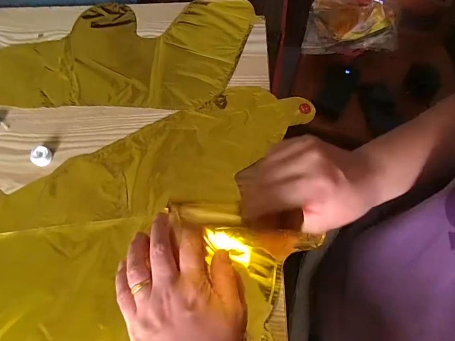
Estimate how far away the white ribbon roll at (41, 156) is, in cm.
35.5
